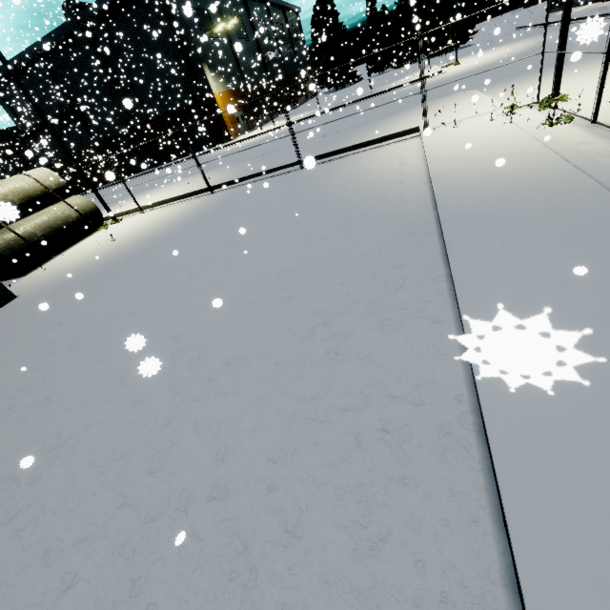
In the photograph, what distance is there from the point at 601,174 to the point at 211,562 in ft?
25.9

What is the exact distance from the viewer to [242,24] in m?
43.5

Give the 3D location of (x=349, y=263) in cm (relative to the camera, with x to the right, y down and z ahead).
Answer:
(85, -80, 588)

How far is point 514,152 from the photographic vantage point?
735cm

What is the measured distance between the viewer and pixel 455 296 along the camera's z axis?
4262 mm

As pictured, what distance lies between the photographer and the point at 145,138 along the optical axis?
3738 cm

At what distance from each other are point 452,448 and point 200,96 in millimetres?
43539

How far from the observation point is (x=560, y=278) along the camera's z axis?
3.73 m

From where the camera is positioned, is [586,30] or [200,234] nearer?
[586,30]

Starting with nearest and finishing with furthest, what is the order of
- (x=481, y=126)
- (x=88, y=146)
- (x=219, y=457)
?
(x=219, y=457) → (x=481, y=126) → (x=88, y=146)

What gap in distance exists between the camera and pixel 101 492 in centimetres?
352

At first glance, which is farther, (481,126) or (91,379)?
(481,126)

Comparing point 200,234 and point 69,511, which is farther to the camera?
point 200,234

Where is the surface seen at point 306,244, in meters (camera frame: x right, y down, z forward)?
(0.03, -1.43, 7.19)

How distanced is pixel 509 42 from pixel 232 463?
148 feet

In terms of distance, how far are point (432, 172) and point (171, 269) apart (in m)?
7.56

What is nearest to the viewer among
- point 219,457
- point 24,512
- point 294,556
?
point 294,556

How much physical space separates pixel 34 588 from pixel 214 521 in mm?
1840

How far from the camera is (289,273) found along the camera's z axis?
6328mm

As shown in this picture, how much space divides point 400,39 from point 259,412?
219 ft

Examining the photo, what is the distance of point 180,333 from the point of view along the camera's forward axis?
578 cm

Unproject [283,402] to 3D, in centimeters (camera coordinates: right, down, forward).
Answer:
(-26, 120, 374)

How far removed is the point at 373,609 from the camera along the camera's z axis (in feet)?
6.91
